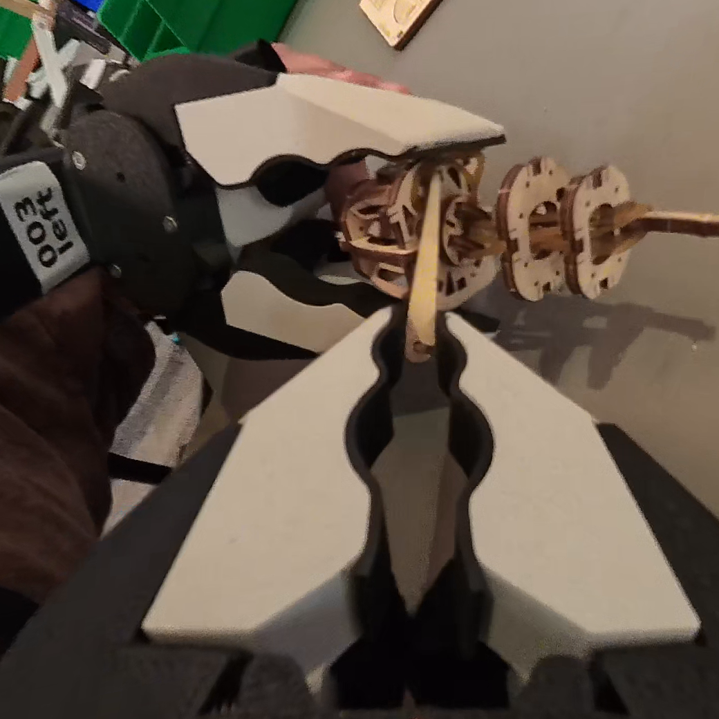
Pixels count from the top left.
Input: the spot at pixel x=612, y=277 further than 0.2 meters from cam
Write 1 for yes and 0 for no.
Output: 0
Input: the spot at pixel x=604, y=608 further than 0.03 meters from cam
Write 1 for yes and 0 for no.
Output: 1
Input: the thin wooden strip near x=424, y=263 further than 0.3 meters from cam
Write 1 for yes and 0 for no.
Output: 0
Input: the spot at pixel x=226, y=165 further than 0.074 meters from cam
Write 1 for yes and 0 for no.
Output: 1
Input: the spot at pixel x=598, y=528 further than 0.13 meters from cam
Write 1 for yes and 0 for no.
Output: 0
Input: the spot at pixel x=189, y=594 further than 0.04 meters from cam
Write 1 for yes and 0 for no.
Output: 1
